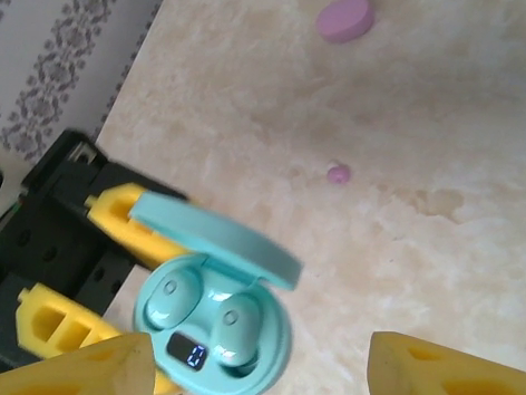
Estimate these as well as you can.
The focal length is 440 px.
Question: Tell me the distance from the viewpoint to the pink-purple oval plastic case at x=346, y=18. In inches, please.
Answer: 17.9 in

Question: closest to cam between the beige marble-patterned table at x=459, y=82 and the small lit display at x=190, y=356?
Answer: the small lit display

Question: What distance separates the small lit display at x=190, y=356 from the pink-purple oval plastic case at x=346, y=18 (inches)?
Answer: 16.0 in

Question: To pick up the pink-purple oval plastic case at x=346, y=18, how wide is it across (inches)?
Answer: 2.4 in

